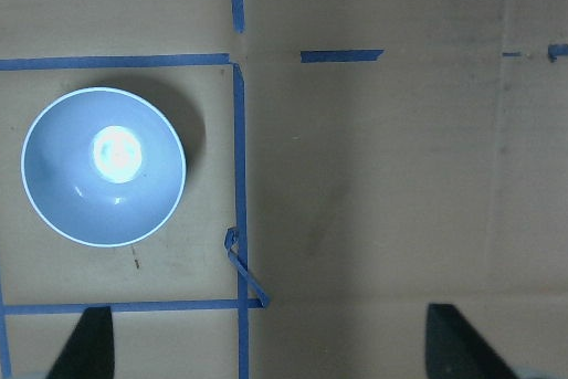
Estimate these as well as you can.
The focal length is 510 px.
forward reach from the jaw tips to the bowl at column 103, row 158: 0.31 metres.
the bowl at column 103, row 158 left or right of hand: Left.
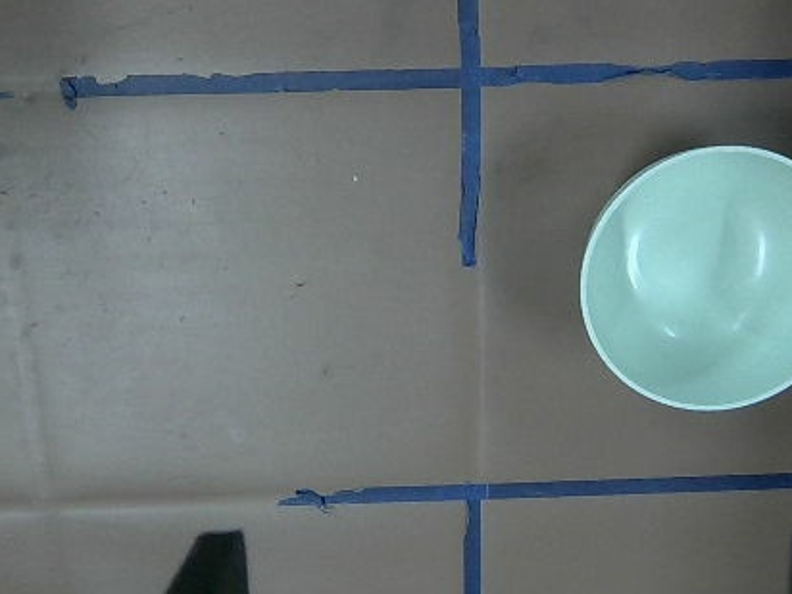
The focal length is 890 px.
forward reach from the jaw tips to the green bowl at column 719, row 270: 0.32 metres.
the green bowl left or right of hand: Right.
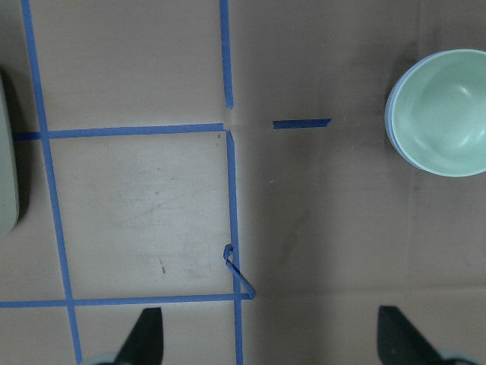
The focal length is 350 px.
forward reach from the jaw tips to the bowl at column 436, row 104: 0.29 metres.
the bowl at column 436, row 104 left or right of hand: Right.
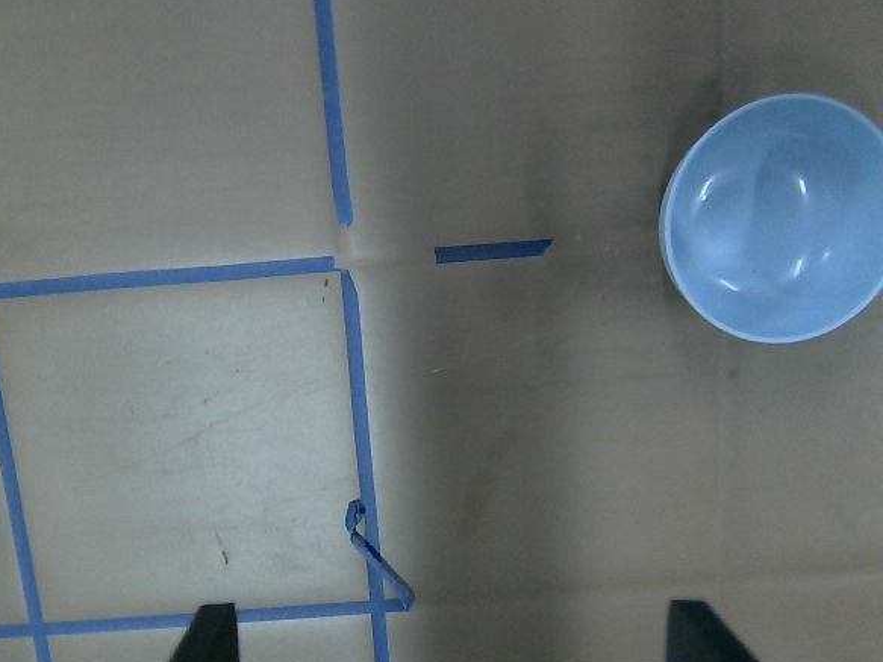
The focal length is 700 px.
forward reach from the jaw tips to the bowl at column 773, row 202: 0.29 metres.
the bowl left or right of hand: Right.
